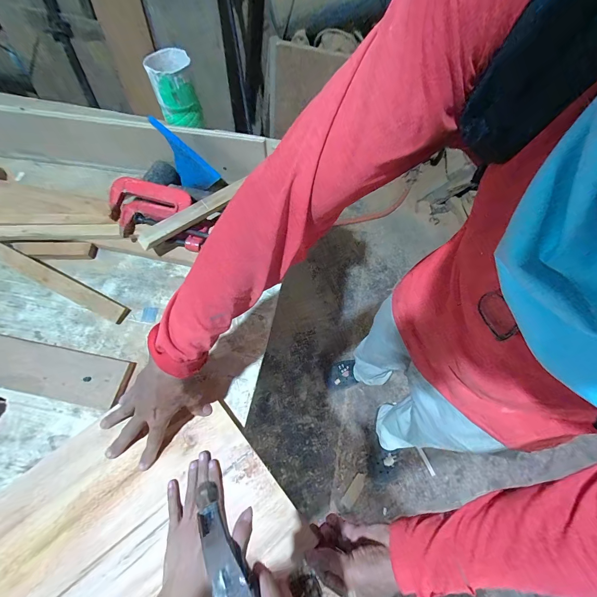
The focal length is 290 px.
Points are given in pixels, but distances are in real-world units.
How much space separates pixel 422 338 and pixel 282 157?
36.9 cm

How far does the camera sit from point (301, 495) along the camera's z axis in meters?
1.158

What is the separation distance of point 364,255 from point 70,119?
51.02 inches

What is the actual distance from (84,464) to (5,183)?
65.0 centimetres

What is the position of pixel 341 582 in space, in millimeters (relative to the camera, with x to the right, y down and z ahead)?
(56, 370, 384)

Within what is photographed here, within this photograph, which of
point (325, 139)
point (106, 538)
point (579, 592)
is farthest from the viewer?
point (106, 538)

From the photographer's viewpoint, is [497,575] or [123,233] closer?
[497,575]

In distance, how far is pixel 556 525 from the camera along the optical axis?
273mm

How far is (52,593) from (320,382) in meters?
1.041

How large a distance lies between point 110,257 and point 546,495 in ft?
2.497

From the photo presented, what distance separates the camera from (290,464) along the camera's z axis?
1194 mm

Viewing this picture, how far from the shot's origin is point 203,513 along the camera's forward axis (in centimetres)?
23.9

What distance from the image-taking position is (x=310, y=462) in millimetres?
1211

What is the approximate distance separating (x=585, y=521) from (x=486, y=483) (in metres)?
1.219

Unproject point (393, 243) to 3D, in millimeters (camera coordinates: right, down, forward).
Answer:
(519, -305, 1613)

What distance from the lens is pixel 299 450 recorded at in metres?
1.220

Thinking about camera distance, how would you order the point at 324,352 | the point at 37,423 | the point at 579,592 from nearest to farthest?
the point at 579,592 < the point at 37,423 < the point at 324,352

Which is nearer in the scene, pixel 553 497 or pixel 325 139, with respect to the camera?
pixel 325 139

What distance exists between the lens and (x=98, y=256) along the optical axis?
60.3 cm

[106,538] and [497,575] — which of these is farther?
[106,538]

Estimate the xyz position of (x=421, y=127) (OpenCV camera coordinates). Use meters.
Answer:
(0.089, -0.123, 0.212)

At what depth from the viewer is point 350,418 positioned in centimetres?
128.6

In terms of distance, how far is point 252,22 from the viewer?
4.754 ft
